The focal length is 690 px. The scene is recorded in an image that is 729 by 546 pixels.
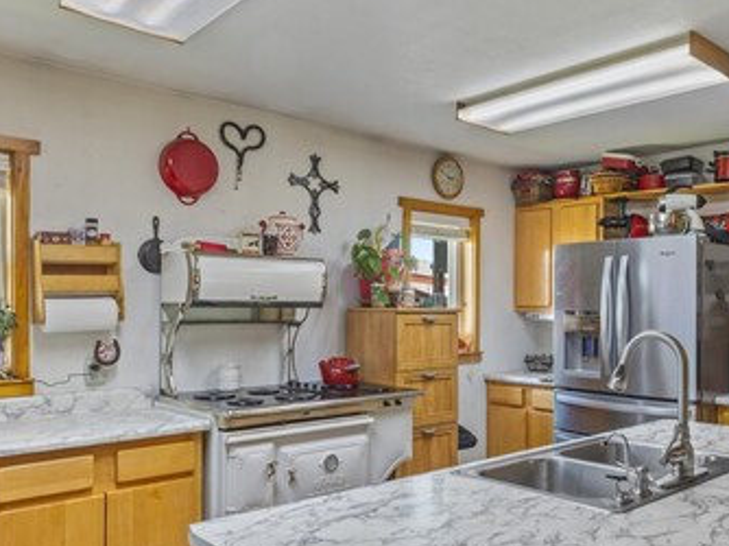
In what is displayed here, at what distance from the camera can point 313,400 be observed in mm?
3294

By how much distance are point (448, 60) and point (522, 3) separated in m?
0.59

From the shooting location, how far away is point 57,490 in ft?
8.46

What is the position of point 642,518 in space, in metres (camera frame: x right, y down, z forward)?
(0.64, 0.56, 1.48)

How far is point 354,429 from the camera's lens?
3.36 meters

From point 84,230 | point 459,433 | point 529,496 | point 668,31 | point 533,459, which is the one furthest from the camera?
point 459,433

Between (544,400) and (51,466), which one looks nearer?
(51,466)

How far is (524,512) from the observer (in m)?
1.55

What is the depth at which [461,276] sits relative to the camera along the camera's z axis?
197 inches

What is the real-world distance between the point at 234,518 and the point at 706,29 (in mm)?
2355

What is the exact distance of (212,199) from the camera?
369cm

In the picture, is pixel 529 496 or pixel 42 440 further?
pixel 42 440

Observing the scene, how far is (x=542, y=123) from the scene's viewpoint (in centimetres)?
366

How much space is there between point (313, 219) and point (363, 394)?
111 cm

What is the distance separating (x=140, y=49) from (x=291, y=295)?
4.23ft

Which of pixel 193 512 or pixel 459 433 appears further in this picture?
pixel 459 433

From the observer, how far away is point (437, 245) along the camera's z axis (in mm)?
4972

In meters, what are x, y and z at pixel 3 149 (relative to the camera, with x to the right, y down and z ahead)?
(-1.50, -0.51, 3.10)

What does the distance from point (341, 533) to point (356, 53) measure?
6.83 feet

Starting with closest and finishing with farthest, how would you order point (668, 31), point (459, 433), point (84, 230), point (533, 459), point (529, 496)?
point (529, 496) → point (533, 459) → point (668, 31) → point (84, 230) → point (459, 433)

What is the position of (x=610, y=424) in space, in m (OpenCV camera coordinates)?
(1.47, 0.91, 3.92)

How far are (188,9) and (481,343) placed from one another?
3.26 metres

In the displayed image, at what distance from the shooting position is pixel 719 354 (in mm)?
3649
